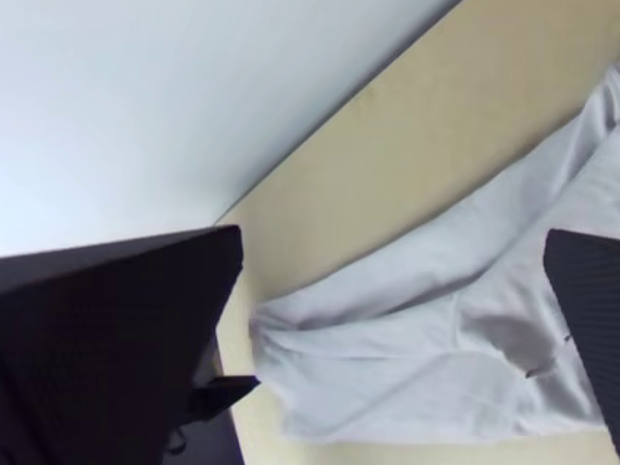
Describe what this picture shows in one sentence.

A crumpled pale grey-white cloth lies on a light tan surface beside a plain white area, with dark gripper parts at the left and right edges.

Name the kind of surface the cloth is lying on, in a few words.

A plain, light tan surface

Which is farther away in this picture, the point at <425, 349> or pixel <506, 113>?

point at <425, 349>

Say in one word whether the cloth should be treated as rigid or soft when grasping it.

Soft

